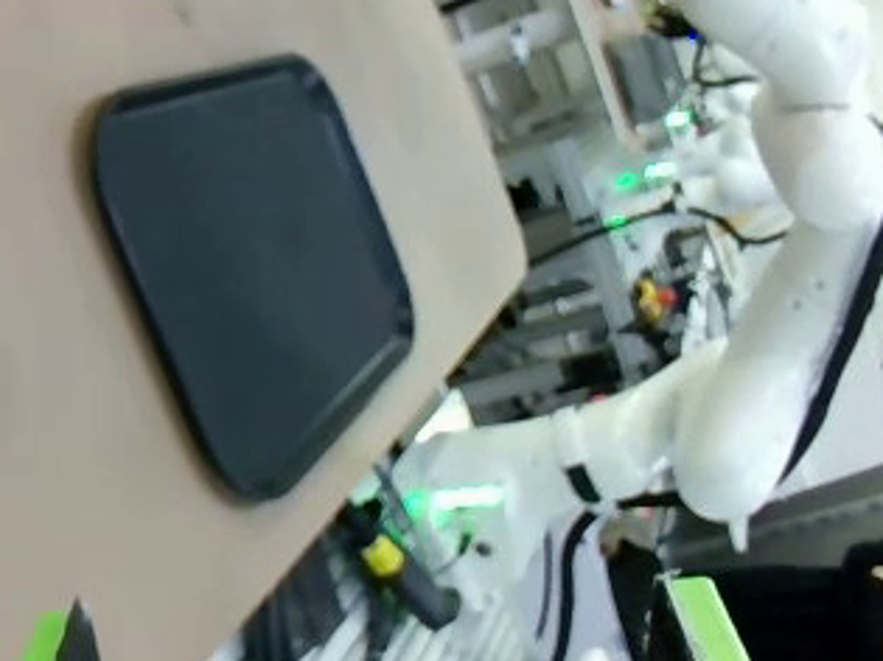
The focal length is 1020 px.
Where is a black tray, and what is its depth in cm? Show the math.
Location: (242, 217)
Edges: (188, 79), (333, 441)
Apparent span = √((333 - 188)² + (441 - 79)²) = 390 px
Actual span ≈ 26.3 cm
Depth = focal length · actual span / apparent span = 1020 · 26.3 / 390 = 68.8 cm
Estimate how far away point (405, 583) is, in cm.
96.7
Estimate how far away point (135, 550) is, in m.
0.509
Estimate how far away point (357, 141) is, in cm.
88.9
